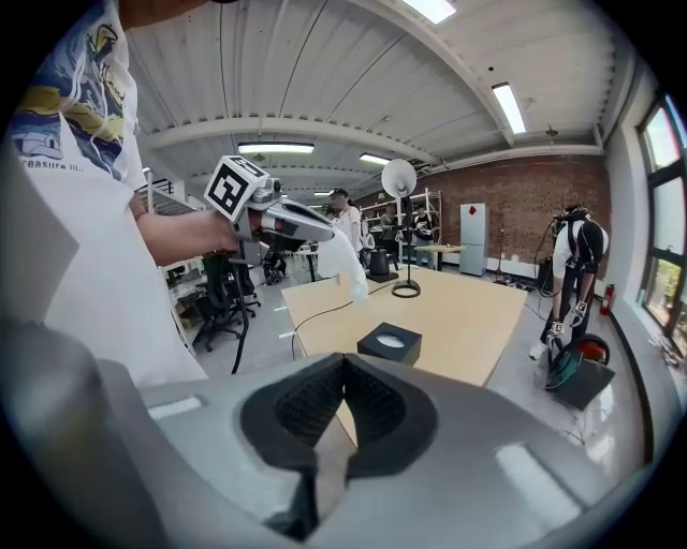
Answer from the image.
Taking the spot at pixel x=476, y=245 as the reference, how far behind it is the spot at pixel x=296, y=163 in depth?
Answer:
about 0.67m
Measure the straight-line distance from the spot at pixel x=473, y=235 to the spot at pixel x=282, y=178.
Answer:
about 5.07m
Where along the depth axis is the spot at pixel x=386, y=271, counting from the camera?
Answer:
about 1.02m
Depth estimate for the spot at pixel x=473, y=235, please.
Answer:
about 2.80m
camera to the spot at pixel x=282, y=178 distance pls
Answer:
about 4.13m
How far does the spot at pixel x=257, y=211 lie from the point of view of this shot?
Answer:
about 0.20m
